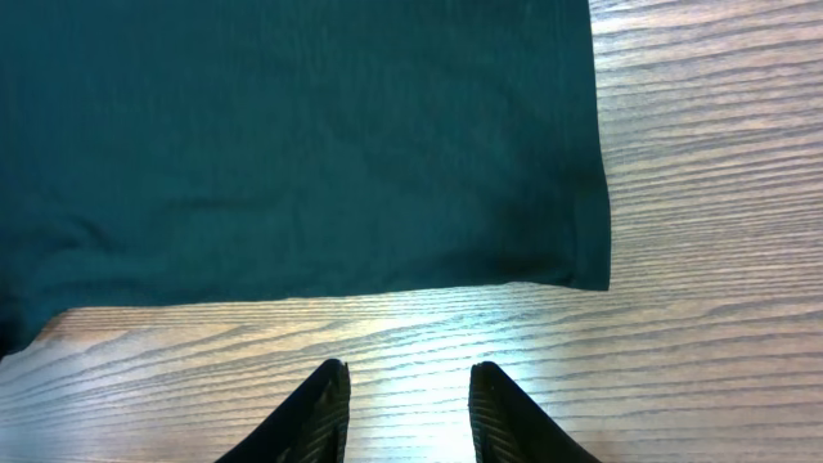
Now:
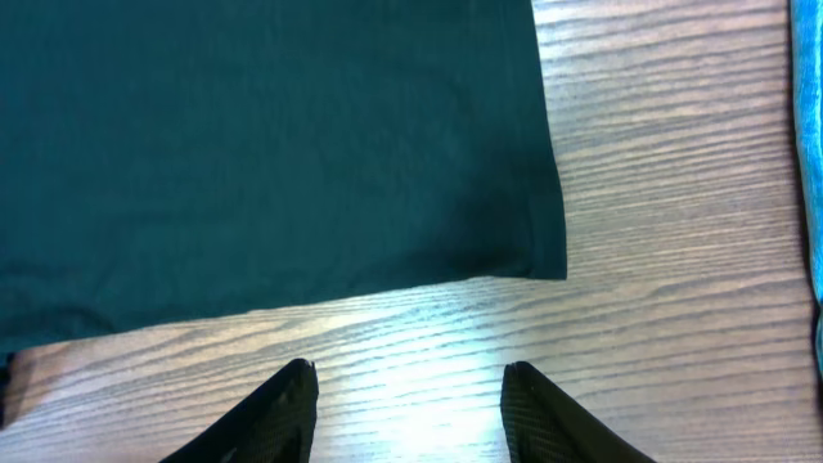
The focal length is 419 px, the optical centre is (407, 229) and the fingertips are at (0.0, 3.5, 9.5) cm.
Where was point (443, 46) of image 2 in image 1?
[495, 50]
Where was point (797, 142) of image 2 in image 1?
out of view
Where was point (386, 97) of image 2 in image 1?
[435, 97]
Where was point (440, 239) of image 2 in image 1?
[480, 242]
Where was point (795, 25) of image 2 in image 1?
out of view
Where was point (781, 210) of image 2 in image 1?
out of view
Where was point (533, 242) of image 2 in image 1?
[576, 251]
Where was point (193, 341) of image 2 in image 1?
[241, 336]
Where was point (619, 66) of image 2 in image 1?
[681, 76]
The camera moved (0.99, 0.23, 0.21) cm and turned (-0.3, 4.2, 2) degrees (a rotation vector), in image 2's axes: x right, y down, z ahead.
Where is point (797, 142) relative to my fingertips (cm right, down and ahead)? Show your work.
In image 1: out of view, so can't triangulate
Estimated depth ≈ 20.7 cm
Right of the camera ≈ 19.5 cm
Down from the camera ≈ -4.4 cm
Offset = (right, down, depth) − fingertips = (19.5, -4.4, 20.7) − (0.0, 3.5, 9.5) = (19.5, -7.9, 11.2) cm
Between the fingers? no
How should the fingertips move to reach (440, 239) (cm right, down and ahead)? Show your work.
In image 1: (480, 242)
Lens distortion: small
Corrected for the turn = (480, 242) rotated by (0.3, -4.2, -2) degrees = (449, 238)
Shift in x = 449 − 440 = 9 px, too small to triangulate
Estimated depth ≈ 25.4 cm
Right of the camera = (x − centre x) × depth ÷ focal length = (440 − 407) × 25.4 ÷ 419 = 2.0 cm
Down from the camera = (y − centre y) × depth ÷ focal length = (239 − 229) × 25.4 ÷ 419 = 0.6 cm
Offset = (right, down, depth) − fingertips = (2.0, 0.6, 25.4) − (0.0, 3.5, 9.5) = (2.0, -2.9, 15.9) cm
Between the fingers? no
